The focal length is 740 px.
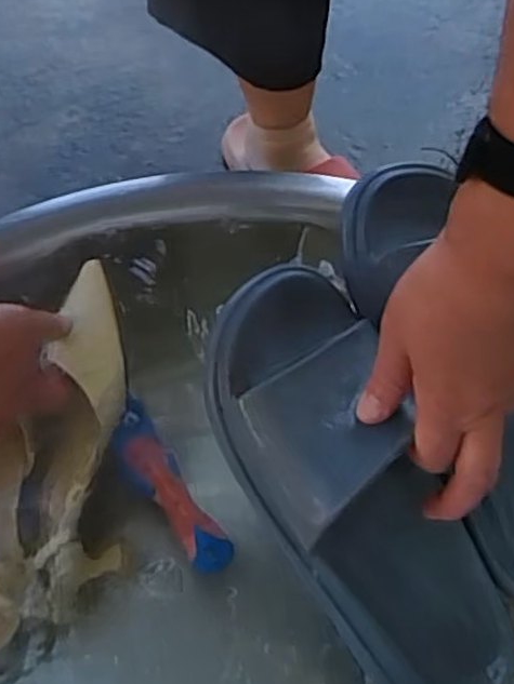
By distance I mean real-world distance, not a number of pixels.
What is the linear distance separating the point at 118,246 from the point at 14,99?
0.43m

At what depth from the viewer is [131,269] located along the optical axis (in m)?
0.54

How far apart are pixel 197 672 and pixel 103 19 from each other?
80.1cm

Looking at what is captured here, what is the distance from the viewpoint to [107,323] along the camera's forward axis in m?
0.51

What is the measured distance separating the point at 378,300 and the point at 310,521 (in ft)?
0.43

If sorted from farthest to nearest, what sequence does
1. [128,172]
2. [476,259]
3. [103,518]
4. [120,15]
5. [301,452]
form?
[120,15], [128,172], [103,518], [301,452], [476,259]

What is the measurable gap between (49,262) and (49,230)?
0.02 metres

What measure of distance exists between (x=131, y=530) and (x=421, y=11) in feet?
2.50

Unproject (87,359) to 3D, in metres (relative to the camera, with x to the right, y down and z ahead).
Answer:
(-0.114, 0.011, 0.494)

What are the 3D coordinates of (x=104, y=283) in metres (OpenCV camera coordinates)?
(-0.107, -0.041, 0.514)

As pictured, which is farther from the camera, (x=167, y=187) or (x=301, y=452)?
(x=167, y=187)

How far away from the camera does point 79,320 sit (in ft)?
1.64

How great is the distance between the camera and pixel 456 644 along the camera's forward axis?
402mm

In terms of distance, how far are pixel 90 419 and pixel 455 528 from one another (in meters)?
0.24

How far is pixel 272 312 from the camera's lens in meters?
0.42

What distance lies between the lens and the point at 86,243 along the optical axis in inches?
21.45

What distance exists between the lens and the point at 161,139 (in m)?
0.81

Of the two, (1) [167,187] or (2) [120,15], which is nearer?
(1) [167,187]

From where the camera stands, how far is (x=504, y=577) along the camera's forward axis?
16.05 inches

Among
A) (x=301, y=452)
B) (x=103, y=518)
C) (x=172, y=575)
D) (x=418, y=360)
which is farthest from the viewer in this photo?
(x=103, y=518)

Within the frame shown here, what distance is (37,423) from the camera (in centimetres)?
49.5

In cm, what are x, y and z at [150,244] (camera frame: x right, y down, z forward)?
(-7.9, -7.2, 54.2)

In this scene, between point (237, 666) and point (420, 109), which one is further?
point (420, 109)
